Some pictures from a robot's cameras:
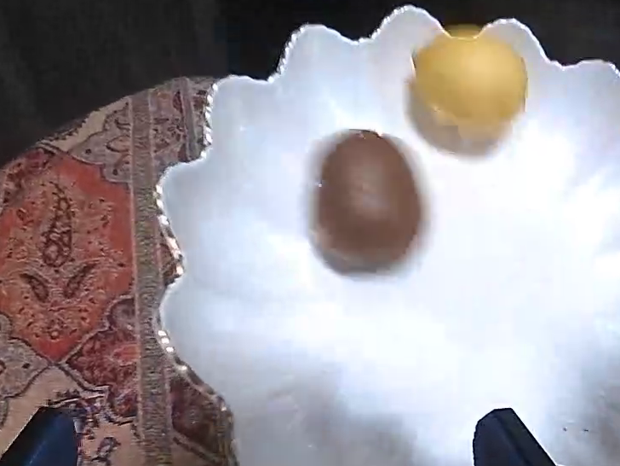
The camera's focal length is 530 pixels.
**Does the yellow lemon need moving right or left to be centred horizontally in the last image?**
left

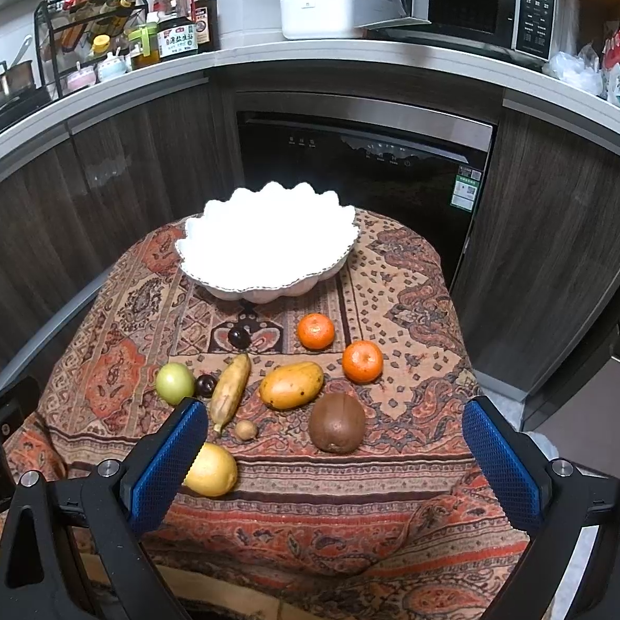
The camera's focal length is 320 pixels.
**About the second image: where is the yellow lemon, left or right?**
left

